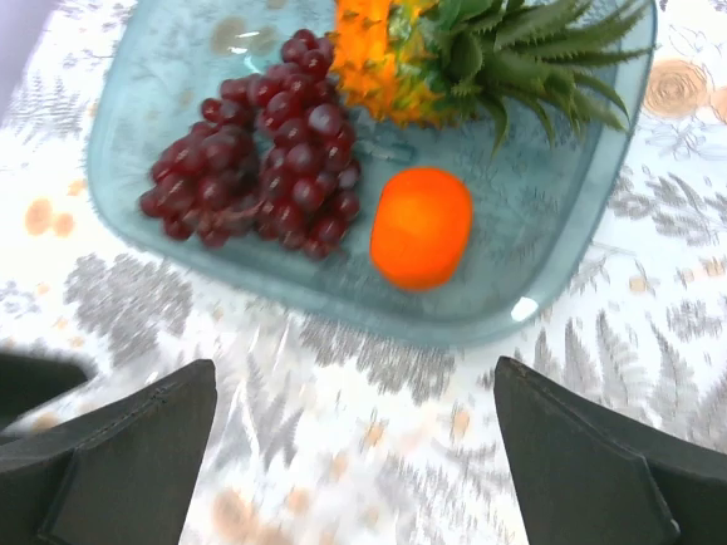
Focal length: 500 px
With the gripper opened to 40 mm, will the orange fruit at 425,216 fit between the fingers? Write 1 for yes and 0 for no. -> 0
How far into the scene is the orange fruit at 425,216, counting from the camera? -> 278 mm
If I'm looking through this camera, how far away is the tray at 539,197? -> 330 mm
